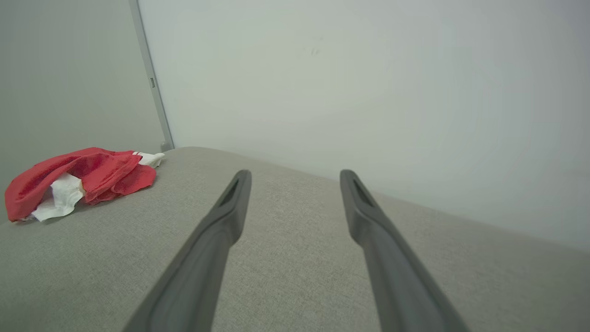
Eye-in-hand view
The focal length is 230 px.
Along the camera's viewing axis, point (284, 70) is 60.5cm out.
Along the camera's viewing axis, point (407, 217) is 36.8cm out.
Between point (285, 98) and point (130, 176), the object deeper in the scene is point (285, 98).
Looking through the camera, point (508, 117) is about 40.7cm away.
